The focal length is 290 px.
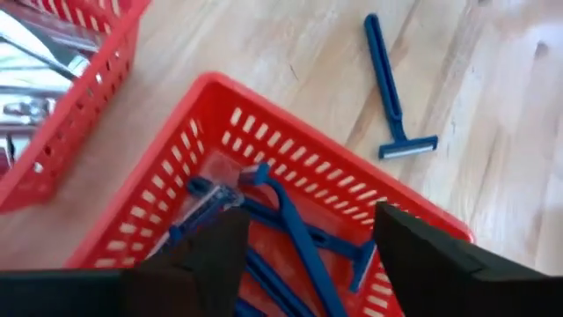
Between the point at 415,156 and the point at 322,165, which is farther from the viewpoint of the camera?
the point at 415,156

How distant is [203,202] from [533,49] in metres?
0.357

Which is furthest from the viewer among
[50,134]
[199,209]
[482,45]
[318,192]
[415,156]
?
[482,45]

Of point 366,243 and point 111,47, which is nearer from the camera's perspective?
point 111,47

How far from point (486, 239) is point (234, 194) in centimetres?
19.7

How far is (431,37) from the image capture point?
247 mm

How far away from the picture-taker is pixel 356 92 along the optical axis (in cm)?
20.9

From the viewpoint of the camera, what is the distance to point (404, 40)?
236mm

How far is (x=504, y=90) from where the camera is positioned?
26.2 cm

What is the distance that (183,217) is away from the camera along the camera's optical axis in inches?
5.72

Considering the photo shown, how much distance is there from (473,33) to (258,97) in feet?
0.841

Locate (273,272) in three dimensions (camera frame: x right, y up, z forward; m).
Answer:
(-0.006, -0.062, 0.160)

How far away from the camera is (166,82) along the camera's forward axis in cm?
16.8

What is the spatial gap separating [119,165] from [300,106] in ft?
0.374

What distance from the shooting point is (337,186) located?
0.153 meters

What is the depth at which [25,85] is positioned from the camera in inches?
4.97

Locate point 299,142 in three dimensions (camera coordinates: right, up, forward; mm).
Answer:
(7, 9, 132)

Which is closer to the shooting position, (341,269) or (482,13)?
(341,269)

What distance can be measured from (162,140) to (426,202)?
122 mm

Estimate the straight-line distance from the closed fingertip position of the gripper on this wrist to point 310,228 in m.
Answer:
0.066

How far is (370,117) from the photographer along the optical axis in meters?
0.208

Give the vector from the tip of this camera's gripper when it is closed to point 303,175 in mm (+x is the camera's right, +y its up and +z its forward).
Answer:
(1, 11, 48)

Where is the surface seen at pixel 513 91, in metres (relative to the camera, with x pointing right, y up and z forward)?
(0.217, 0.066, 0.266)

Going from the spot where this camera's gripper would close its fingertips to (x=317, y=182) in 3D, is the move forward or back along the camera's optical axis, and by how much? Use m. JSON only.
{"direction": "forward", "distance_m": 0.049}

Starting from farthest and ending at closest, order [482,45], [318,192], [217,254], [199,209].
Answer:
[482,45] → [318,192] → [199,209] → [217,254]

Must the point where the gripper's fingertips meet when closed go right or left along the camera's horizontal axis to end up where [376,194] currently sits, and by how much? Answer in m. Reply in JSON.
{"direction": "right", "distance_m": 0.037}

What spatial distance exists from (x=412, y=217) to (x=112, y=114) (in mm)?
155
